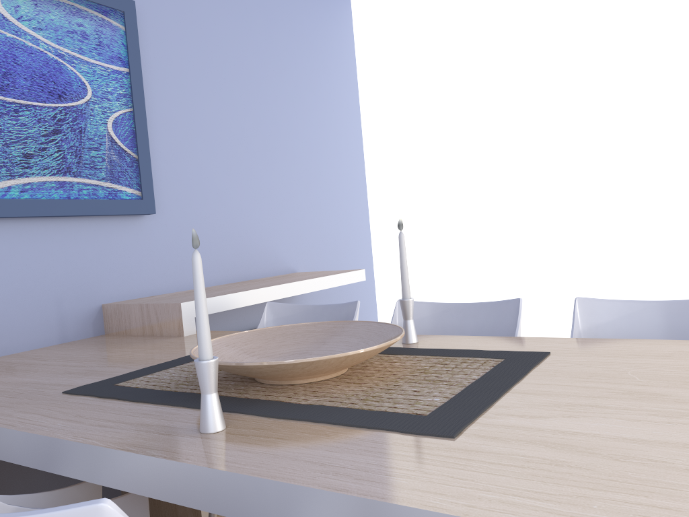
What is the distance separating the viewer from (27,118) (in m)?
2.11

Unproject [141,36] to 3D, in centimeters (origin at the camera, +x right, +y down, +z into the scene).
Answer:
(-89, -98, 263)

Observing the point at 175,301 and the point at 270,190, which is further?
the point at 270,190

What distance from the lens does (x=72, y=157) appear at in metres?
2.25

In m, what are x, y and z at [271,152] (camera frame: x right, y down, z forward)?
(-0.41, -0.59, 3.34)

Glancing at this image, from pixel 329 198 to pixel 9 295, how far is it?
2.09 meters

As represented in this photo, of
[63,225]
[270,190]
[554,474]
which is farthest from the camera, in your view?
[270,190]

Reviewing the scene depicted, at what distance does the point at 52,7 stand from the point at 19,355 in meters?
1.27

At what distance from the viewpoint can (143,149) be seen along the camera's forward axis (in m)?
2.52

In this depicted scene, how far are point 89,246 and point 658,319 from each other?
2026mm

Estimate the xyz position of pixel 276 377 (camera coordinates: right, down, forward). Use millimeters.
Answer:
(-141, 245, 1233)

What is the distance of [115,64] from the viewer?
7.96 ft

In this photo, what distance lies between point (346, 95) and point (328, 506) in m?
3.60

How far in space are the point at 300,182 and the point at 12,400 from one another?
2362mm

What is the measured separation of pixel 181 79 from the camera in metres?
2.81

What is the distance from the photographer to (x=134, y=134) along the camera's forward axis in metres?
2.49

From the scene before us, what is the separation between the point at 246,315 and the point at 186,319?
943 millimetres

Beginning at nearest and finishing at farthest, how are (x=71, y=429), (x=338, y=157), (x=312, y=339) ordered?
(x=71, y=429) → (x=312, y=339) → (x=338, y=157)

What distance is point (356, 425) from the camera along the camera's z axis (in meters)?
0.97

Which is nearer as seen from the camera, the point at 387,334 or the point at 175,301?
the point at 387,334

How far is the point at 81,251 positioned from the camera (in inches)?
91.8

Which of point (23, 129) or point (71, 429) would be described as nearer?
point (71, 429)

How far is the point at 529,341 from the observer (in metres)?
1.54
